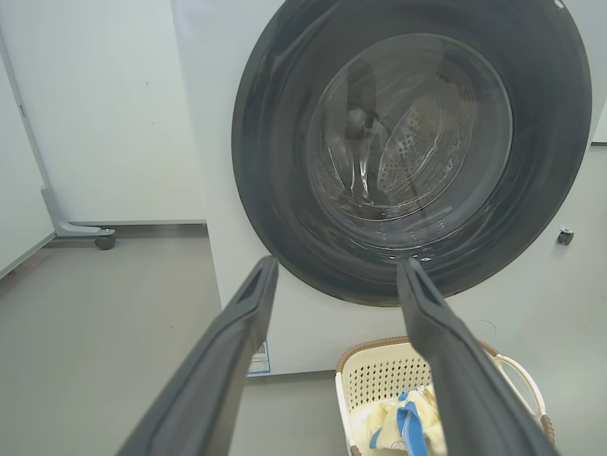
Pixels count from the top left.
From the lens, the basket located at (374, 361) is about 0.545 m away.
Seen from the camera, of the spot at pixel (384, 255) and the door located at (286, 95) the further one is the spot at pixel (384, 255).
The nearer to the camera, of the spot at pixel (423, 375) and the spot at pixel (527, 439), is the spot at pixel (527, 439).
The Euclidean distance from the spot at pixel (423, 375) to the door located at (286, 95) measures 0.536 m.
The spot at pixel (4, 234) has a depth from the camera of 0.898 m.
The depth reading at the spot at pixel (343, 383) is 0.491 m.
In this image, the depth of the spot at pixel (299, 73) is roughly 0.362 m.
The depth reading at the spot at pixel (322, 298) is 0.532 m.
